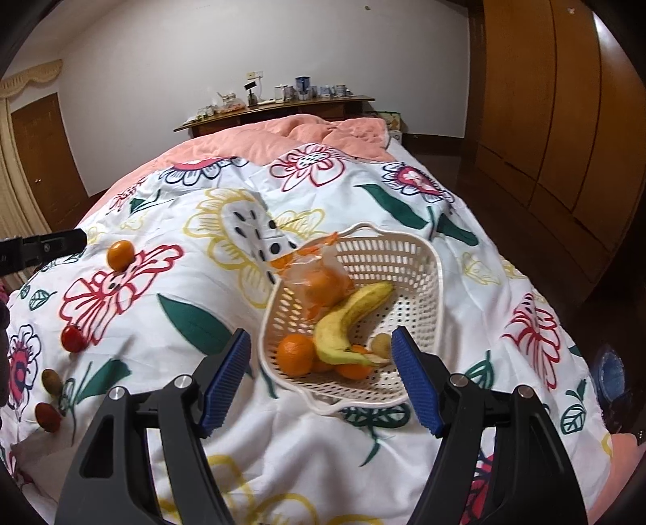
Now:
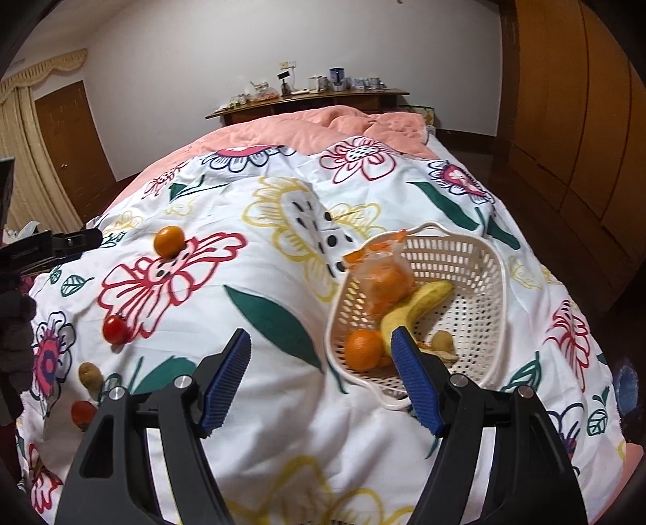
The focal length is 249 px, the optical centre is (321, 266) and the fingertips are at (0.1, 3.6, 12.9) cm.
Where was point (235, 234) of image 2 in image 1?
[174, 246]
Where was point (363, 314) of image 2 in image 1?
[300, 320]
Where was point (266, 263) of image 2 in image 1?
[198, 272]
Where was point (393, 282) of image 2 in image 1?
[325, 286]
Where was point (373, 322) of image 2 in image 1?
[311, 327]
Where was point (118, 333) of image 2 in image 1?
[74, 342]
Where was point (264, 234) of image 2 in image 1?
[200, 244]
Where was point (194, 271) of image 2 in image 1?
[137, 282]
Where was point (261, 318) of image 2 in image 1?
[187, 324]
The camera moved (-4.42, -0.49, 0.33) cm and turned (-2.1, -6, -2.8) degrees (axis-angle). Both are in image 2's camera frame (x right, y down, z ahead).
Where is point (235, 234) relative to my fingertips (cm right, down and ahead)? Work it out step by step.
Match in image 1: (174, 246)
Lens distortion: too large to triangulate
Depth ≈ 25.9 cm
Right of the camera ≈ -9.4 cm
Down from the camera ≈ -3.5 cm
From the fingertips = (right, down, depth) - fingertips = (-9.4, -3.5, 25.9) - (0.1, 3.6, 12.9) = (-9.5, -7.1, 13.0) cm
Would closing now pinch that exact spot? no
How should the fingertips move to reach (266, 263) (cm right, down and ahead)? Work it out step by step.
Match in image 1: (198, 272)
Lens distortion: too large to triangulate
Depth ≈ 22.9 cm
Right of the camera = (x - centre x) * depth / focal length = (266 - 321) * 22.9 / 249 = -5.1 cm
Down from the camera = (y - centre y) * depth / focal length = (263 - 266) * 22.9 / 249 = -0.3 cm
From the fingertips = (right, down, depth) - fingertips = (-5.1, -0.3, 22.9) - (0.1, 3.6, 12.9) = (-5.2, -3.9, 10.0) cm
Would closing now pinch that exact spot? no
